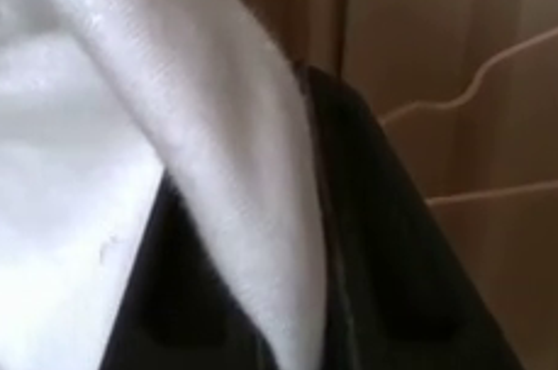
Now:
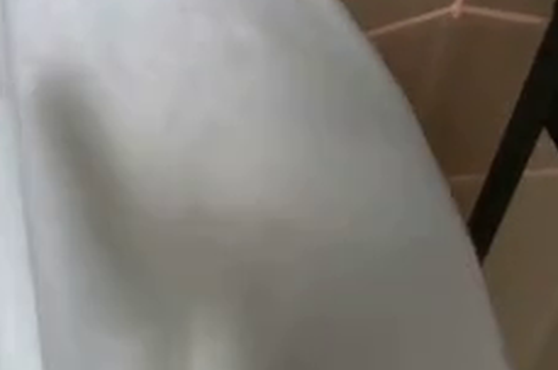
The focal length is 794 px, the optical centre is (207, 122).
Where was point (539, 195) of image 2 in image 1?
out of view
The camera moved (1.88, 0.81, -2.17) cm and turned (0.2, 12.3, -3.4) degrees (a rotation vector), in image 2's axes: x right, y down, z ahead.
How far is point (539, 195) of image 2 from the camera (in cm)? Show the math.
Same point in image 1: out of view, so can't triangulate
Depth ≈ 77.9 cm
